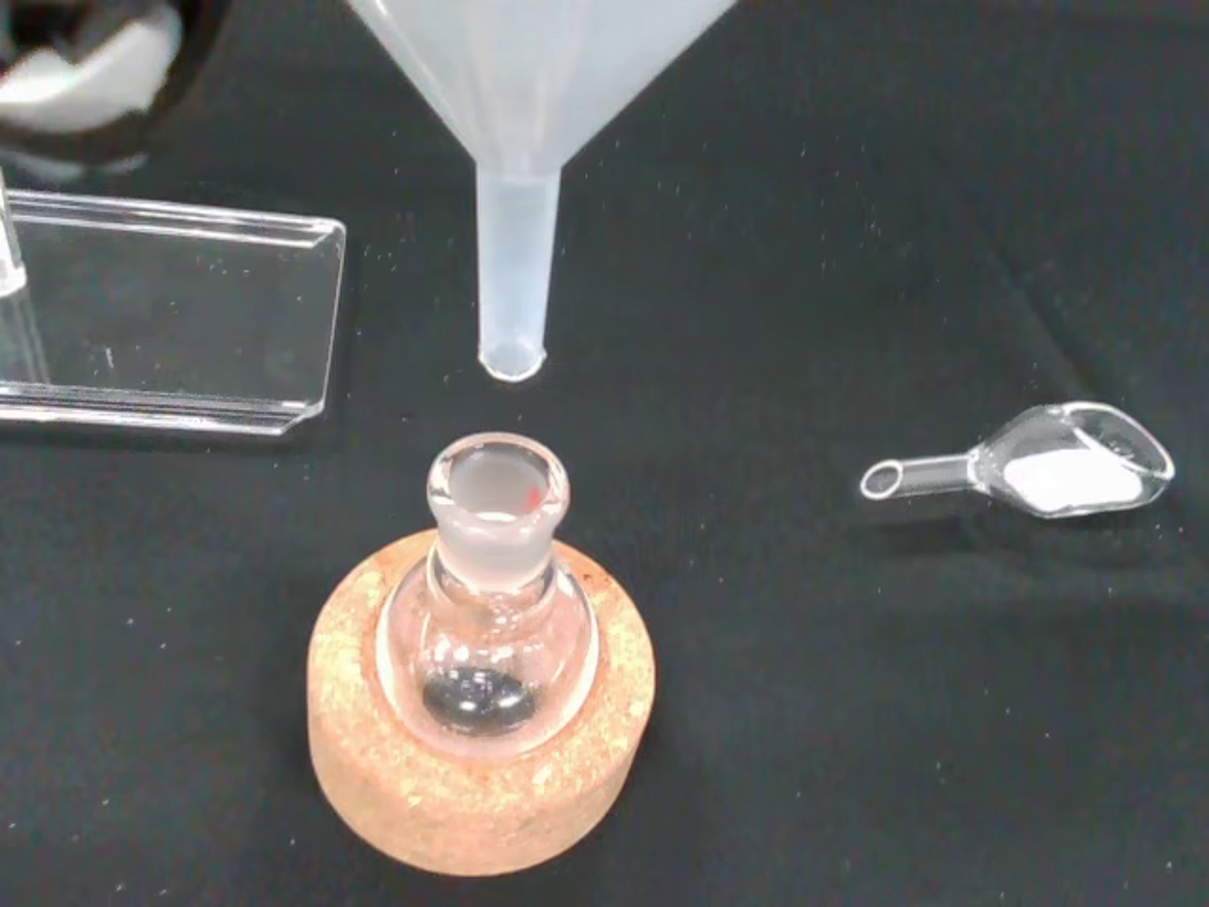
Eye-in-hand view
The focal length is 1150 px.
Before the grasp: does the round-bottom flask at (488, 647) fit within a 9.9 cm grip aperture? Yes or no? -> yes
